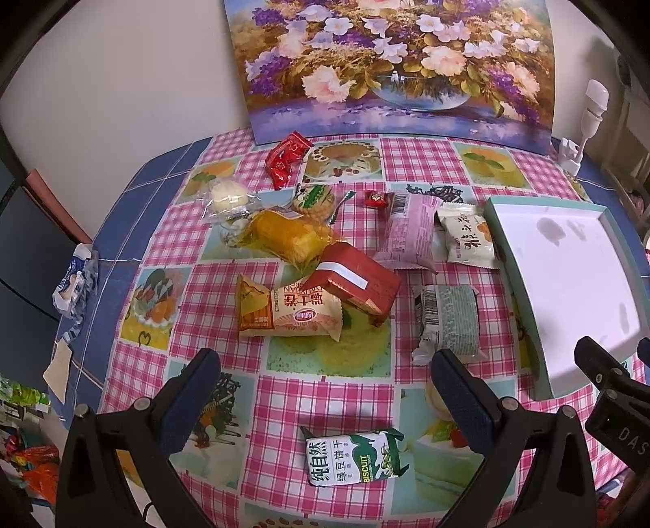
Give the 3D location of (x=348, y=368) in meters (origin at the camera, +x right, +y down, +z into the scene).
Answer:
(0.021, 0.077, 0.205)

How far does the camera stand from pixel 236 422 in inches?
7.61

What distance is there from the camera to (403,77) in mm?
286

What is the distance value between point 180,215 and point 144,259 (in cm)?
9.5

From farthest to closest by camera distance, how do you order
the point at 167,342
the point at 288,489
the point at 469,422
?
the point at 167,342
the point at 288,489
the point at 469,422

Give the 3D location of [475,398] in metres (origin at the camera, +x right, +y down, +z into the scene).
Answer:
(0.051, 0.041, 0.066)

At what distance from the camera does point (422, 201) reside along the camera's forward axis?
233mm

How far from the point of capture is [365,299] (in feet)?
0.653

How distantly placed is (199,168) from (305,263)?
363 mm

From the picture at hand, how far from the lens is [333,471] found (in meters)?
0.138

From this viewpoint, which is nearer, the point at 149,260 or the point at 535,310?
the point at 535,310

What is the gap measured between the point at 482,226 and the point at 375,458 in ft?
0.800

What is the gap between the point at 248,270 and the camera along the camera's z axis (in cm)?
27.5

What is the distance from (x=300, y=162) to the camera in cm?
36.1

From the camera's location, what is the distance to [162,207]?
1.274 feet

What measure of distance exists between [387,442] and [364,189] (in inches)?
11.06

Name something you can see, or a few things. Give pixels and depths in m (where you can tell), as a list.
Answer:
- crumpled wrapper [75, 284]
- beige packet [291, 311]: 0.203 m
- pink pack [410, 230]: 0.220 m
- white packet [467, 238]: 0.223 m
- green biscuit pack [354, 457]: 0.143 m
- red box [354, 282]: 0.200 m

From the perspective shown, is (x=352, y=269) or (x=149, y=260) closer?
(x=352, y=269)
